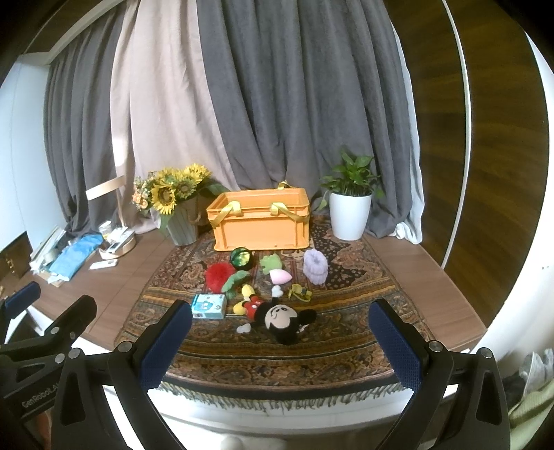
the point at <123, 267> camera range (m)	0.587
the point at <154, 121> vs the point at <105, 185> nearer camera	point at <105, 185>
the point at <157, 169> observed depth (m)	0.701
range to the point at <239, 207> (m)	0.572
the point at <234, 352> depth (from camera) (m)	0.338
